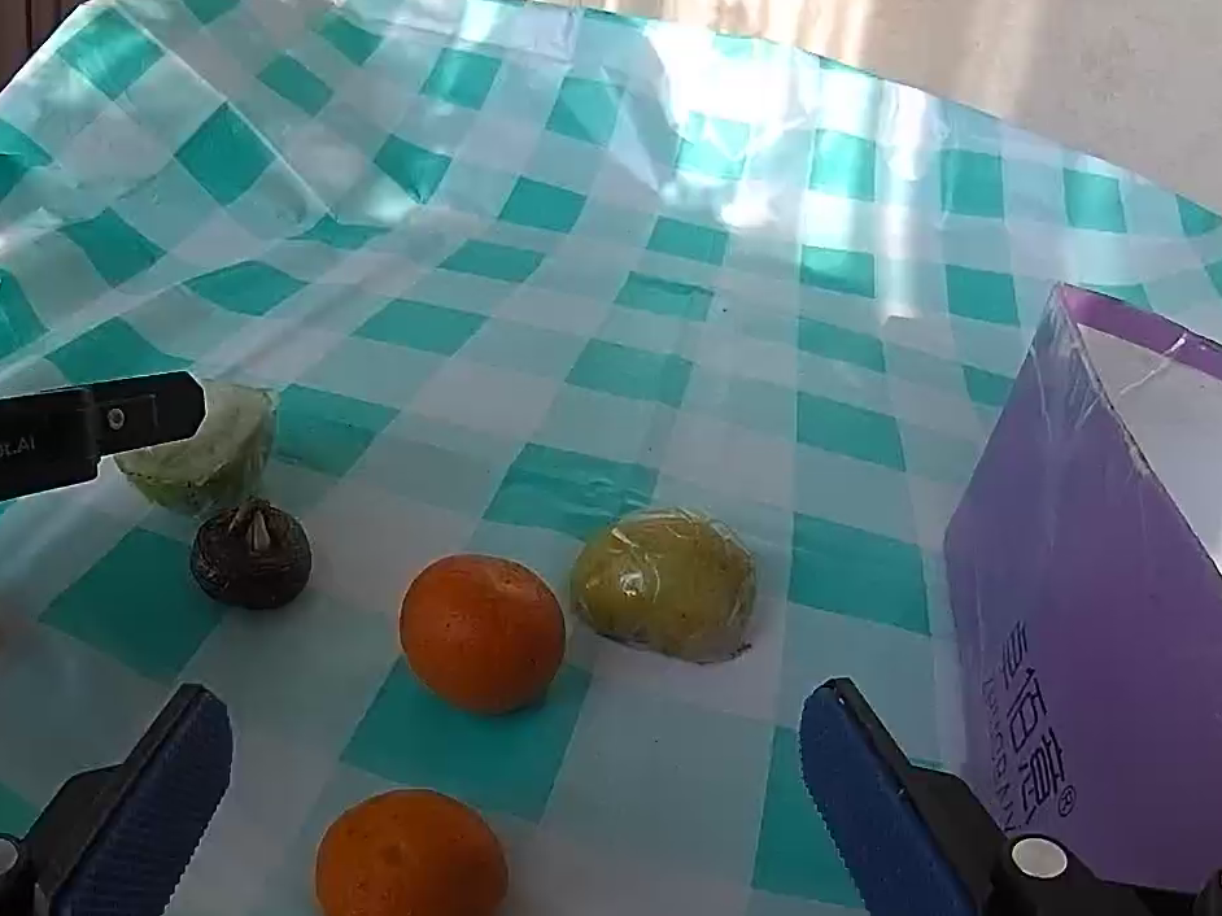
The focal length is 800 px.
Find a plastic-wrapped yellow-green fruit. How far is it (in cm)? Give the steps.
Location: (667, 584)
Edges: (579, 554), (752, 604)
Span in pixels = √((752 - 579)² + (604 - 554)²) = 180 px
Real span ≈ 5.7 cm
Distance = focal length × real span / span in pixels = 800 × 5.7 / 180 = 25.3 cm
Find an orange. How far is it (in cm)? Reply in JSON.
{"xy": [407, 877], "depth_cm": 14.4}
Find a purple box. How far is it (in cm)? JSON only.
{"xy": [1178, 736], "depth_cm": 10.1}
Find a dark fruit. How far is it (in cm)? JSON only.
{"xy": [249, 554], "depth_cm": 23.1}
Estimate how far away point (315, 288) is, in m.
0.446
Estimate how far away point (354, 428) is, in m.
0.329
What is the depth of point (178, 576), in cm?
24.9
